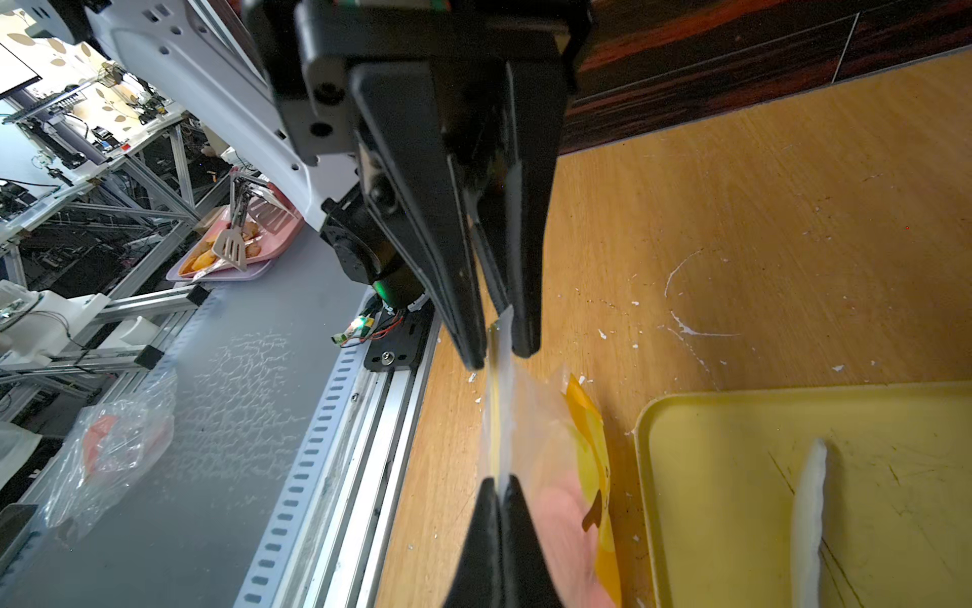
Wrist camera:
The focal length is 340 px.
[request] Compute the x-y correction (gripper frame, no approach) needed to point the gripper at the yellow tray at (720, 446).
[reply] 158 millimeters right / 103 millimeters down.
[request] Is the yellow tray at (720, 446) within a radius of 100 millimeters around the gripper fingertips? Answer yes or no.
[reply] No.
